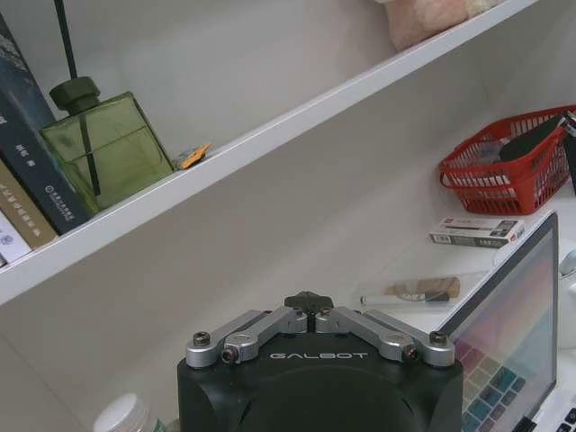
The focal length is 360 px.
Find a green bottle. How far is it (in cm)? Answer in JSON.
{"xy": [109, 152], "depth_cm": 34.1}
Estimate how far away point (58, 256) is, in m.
0.23
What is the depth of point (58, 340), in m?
0.44
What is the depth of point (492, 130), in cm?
78.3
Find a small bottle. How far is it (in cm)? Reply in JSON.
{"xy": [127, 414], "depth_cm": 28.1}
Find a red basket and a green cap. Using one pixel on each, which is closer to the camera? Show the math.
Red basket: at (517, 186), depth ≈ 58.9 cm
Green cap: at (75, 96), depth ≈ 32.7 cm
Compare the depths: 32.7 < 58.9
Closer to the camera: green cap
